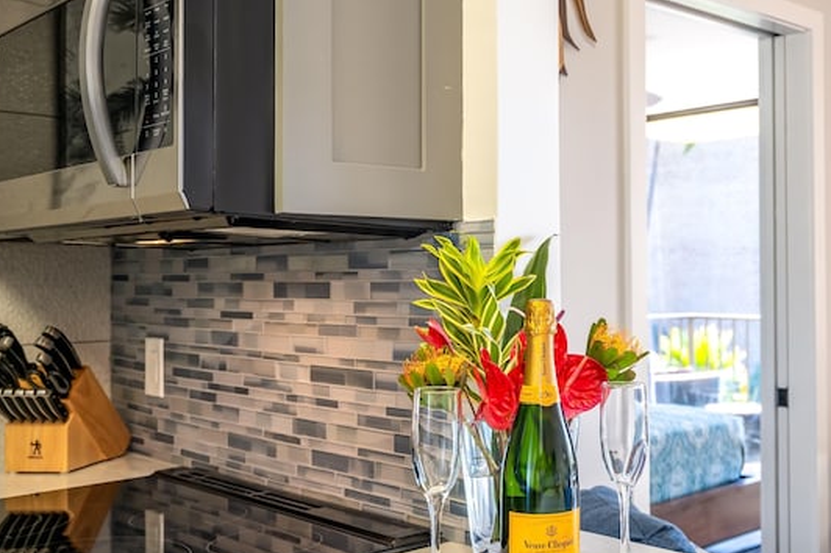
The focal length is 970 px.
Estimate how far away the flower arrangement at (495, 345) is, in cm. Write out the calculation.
Opposite edges: (412, 355), (647, 355)
True span: about 28.0 cm
Span in pixels = 647 - 412 = 235 px
Distance from the camera = focal length * true span / span in pixels = 970 * 28.0 / 235 = 115.6 cm
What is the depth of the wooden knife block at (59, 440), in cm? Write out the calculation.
Opposite edges: (6, 471), (113, 404)
True span: about 25.6 cm
Span in pixels = sqrt((113 - 6)^2 + (471 - 404)^2) = 126 px
Distance from the camera = focal length * true span / span in pixels = 970 * 25.6 / 126 = 197.1 cm
